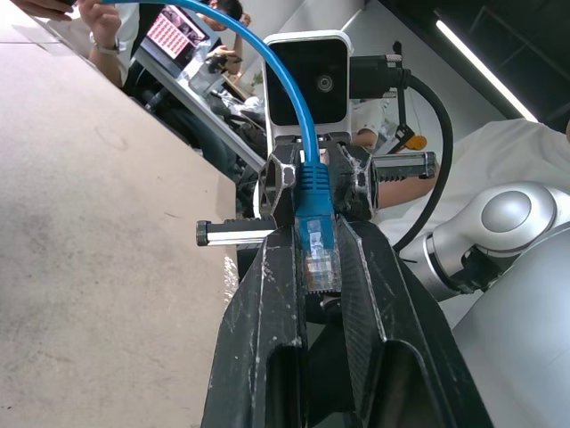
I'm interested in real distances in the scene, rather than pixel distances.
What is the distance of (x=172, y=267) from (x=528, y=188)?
0.35 metres

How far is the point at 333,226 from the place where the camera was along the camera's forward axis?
95 millimetres

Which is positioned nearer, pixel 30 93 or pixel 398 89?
pixel 398 89

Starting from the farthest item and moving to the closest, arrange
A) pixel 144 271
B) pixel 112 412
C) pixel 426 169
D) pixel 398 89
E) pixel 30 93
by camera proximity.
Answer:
pixel 30 93
pixel 144 271
pixel 112 412
pixel 398 89
pixel 426 169

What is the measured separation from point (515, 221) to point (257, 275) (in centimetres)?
29.2

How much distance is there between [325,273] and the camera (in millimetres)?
89

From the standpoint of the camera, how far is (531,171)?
0.75 meters

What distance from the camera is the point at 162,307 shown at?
324mm

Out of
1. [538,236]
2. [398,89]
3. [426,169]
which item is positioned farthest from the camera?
[538,236]

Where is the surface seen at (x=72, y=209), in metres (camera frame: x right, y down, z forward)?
(-0.203, -0.006, 0.334)

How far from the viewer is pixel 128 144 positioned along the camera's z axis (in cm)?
53.8

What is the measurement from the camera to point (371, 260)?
0.238 feet

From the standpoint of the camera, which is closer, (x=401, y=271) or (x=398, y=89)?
(x=401, y=271)

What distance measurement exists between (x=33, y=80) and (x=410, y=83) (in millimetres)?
498

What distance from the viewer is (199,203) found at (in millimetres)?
578

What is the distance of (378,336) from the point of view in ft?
0.20

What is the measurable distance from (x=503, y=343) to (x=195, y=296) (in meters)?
0.28

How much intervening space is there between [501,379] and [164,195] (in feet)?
1.44

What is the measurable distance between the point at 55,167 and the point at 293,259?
14.88 inches

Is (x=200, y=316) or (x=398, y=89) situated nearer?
(x=398, y=89)

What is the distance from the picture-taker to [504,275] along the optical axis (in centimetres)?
28.1

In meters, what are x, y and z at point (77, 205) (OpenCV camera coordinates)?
(-0.204, -0.010, 0.343)

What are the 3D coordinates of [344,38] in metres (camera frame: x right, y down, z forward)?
(0.029, -0.086, 0.170)
